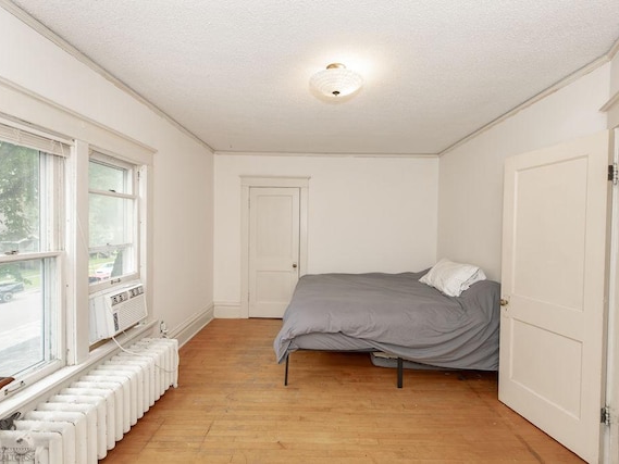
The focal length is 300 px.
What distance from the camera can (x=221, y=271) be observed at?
455 centimetres

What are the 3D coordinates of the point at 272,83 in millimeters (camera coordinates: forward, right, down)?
(2233, -274, -1112)

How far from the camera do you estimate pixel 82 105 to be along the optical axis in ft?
6.26

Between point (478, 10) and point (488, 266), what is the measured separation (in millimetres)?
2381

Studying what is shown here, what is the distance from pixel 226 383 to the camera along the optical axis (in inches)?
103

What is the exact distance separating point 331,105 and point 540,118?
168cm

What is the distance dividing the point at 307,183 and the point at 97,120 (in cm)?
282

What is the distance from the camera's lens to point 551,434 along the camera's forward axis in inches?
76.6

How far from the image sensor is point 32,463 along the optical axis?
1.35 metres

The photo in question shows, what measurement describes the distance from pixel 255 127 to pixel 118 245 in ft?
5.89

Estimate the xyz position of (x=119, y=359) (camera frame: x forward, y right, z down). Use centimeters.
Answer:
(213, -134, 90)

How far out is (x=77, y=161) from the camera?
190 cm

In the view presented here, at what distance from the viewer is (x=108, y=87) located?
2.15m

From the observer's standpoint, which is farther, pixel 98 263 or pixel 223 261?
pixel 223 261

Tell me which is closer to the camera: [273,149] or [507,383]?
[507,383]

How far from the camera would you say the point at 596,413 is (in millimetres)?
1703

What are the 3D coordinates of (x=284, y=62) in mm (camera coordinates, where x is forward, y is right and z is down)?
(1943, -161, -1103)

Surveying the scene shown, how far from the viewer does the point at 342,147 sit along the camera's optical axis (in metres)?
4.07

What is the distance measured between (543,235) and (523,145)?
976mm

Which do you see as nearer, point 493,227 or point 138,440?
point 138,440

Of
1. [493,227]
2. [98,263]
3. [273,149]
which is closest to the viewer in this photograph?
[98,263]

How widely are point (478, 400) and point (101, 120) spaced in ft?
11.6

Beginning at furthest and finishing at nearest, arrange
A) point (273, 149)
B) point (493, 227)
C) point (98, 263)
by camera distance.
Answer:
point (273, 149) → point (493, 227) → point (98, 263)
